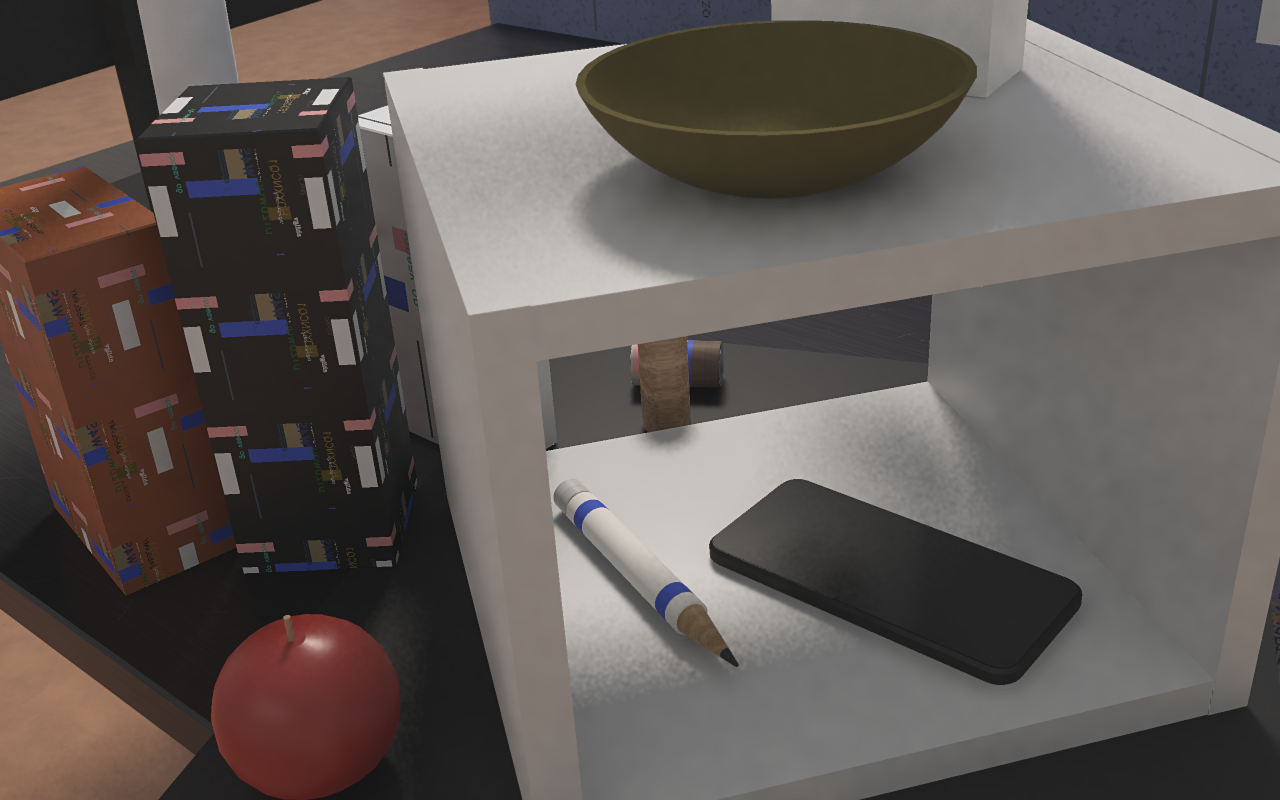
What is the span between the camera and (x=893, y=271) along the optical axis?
38.7 cm

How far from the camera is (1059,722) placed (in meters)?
0.50

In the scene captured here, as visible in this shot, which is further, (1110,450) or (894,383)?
(894,383)

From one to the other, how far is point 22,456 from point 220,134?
30.7 cm

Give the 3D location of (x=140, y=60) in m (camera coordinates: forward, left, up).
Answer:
(0.960, 0.355, 0.241)

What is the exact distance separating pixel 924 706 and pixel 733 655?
77 mm

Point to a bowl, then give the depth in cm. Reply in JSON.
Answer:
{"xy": [776, 96], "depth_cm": 47.9}

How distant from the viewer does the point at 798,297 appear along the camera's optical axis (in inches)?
15.08

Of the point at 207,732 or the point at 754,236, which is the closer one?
the point at 754,236

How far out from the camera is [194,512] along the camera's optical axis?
62.9cm

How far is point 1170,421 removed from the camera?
50.6cm

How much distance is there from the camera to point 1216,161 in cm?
42.8

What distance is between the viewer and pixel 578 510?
0.61m

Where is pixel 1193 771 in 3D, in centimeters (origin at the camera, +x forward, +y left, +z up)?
(49.1, -20.1, -13.5)

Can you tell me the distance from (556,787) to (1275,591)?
0.95 meters

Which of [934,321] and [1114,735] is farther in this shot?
[934,321]

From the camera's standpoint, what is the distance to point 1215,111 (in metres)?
0.47

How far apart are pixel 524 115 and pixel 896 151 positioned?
0.17m

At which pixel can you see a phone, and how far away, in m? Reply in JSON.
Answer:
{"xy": [900, 579], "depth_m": 0.558}
